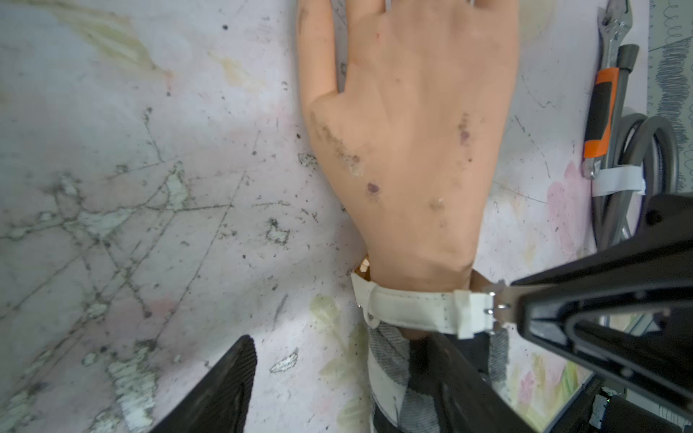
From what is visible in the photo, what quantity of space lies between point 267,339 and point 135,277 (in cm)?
6.1

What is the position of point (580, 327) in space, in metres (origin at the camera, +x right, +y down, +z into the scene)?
(0.083, 0.038, 0.084)

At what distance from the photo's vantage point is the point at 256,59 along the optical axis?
11.0 centimetres

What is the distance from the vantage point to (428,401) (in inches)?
3.81

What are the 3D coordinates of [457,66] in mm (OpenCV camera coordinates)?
(42, -49, 88)

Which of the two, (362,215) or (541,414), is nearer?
(362,215)

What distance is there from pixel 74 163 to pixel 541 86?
323mm

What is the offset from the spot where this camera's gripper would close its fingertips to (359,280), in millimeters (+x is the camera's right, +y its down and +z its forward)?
(9, -18, 28)

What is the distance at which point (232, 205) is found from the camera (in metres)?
0.108

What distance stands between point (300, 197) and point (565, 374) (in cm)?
36.5

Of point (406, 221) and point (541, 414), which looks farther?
point (541, 414)

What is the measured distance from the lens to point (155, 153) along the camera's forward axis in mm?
95

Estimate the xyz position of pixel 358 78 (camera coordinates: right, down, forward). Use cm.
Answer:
(0.7, -5.1, 9.9)

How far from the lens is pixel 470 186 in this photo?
92mm

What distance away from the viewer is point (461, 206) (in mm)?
93

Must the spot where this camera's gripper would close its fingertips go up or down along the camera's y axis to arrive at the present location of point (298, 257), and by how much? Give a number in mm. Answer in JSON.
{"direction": "up", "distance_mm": 28}

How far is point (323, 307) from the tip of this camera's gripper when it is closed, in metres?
0.038

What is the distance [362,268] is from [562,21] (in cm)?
30.3

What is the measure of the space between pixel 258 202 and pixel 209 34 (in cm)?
6.9

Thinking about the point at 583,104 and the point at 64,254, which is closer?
the point at 64,254

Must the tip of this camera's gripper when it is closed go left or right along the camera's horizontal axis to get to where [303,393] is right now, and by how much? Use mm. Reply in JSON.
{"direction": "left", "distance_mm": 20}

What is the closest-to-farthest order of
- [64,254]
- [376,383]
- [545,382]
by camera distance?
[64,254] < [376,383] < [545,382]

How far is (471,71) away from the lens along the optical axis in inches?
3.45

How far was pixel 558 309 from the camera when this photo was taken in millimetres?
80

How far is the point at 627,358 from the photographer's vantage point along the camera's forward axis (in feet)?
0.246

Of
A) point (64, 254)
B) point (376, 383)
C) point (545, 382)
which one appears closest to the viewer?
point (64, 254)

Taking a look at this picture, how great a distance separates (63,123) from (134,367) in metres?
0.088
